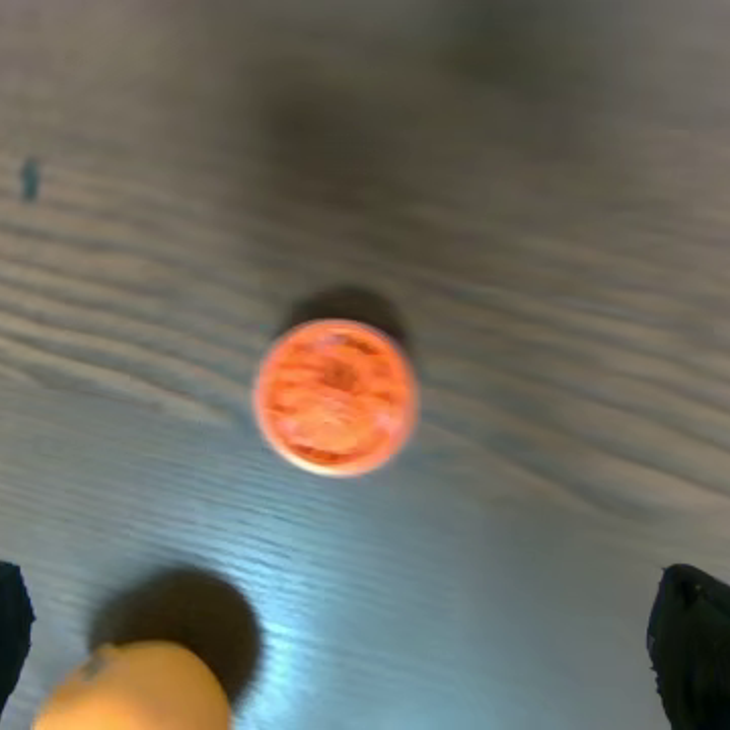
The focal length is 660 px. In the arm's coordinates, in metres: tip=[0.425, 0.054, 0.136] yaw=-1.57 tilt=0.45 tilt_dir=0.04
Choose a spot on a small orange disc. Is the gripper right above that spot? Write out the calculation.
Small orange disc: at (335, 396)
Spot straight below the gripper: (333, 463)
Offset right in the picture ≈ 0.000 m
Offset up in the picture ≈ 0.023 m
Picture right, in the arm's axes = (cos(yaw), sin(yaw)) = (cos(-1.57), sin(-1.57)) = (0.001, -1.000)
Picture up, in the arm's axes = (-sin(yaw), cos(yaw)) = (1.000, 0.001)
Move = offset right * picture right + offset up * picture up = 0.000 * (0.001, -1.000) + 0.023 * (1.000, 0.001) = (0.023, 0.000) m
Target = tip + move = (0.425, 0.054) + (0.023, 0.000) = (0.448, 0.054) m
Distance to move = sqrt(0.023^2 + 0.000^2) = 0.023 m
Lined up (within 0.02 m)? 0.023 >= 0.02, so no
